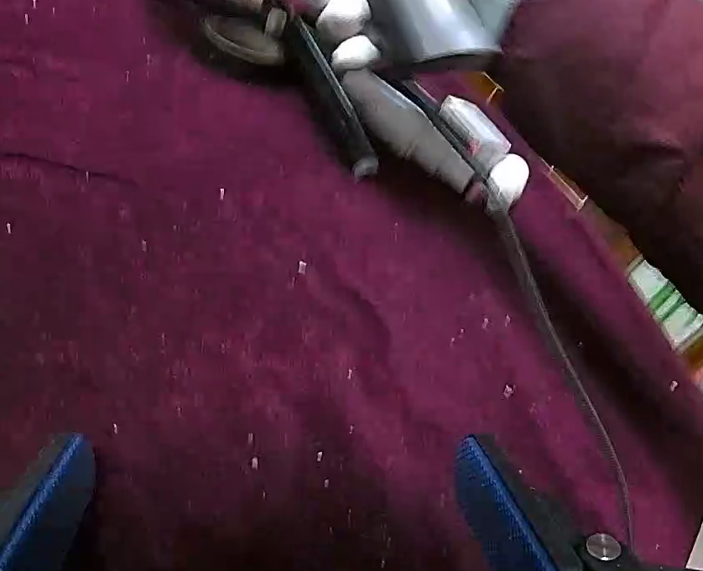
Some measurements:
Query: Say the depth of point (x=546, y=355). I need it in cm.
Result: 24.4 cm.
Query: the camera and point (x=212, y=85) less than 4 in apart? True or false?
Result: False.
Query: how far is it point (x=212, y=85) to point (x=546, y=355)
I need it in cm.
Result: 21.6 cm.
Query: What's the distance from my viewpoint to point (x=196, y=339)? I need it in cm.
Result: 14.3 cm.
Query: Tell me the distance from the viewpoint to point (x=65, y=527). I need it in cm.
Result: 8.0 cm.
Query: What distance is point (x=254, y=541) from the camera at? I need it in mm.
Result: 114 mm.
